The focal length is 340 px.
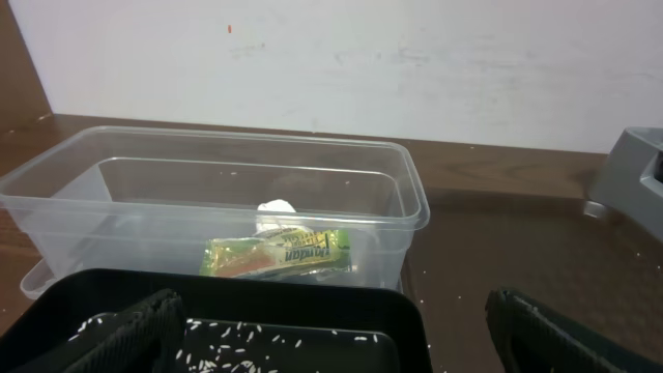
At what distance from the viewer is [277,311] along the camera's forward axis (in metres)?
0.270

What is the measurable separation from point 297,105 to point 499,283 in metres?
0.437

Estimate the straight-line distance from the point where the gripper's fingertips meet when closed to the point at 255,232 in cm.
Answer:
16.6

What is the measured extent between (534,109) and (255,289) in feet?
1.874

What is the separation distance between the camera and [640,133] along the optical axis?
17.55 inches

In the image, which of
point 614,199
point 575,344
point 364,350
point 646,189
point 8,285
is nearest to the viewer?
point 575,344

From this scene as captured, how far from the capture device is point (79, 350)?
0.061 metres

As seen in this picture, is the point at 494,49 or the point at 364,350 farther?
the point at 494,49

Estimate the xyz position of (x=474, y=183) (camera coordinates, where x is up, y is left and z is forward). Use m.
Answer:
(0.005, -0.204, 0.490)

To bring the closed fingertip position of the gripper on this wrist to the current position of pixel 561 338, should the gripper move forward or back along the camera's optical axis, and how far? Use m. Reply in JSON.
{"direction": "back", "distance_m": 0.029}

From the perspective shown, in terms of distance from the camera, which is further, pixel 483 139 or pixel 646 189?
pixel 483 139

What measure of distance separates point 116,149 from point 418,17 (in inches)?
18.08

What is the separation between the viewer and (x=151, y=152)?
0.350m

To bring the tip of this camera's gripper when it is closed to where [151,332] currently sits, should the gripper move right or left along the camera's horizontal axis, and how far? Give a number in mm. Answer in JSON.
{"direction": "left", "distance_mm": 43}

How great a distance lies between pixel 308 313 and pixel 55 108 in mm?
681

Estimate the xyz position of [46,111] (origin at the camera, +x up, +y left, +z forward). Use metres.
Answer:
(0.144, 0.546, 0.629)

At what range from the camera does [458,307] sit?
29.8 cm

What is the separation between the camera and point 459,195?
45.9 cm

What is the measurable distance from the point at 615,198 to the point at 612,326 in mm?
234

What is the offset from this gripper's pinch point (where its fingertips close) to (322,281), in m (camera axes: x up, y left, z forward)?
(-0.046, 0.009, 0.193)

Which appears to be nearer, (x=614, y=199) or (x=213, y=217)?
(x=213, y=217)

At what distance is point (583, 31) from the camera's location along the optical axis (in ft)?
1.716

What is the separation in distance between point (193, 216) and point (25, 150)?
47.0 cm

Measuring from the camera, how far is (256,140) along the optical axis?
343mm

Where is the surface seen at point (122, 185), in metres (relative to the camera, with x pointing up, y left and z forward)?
(0.002, 0.237, 0.373)

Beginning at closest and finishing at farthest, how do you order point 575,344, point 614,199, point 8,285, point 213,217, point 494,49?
point 575,344, point 213,217, point 8,285, point 614,199, point 494,49

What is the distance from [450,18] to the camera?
52.2 cm
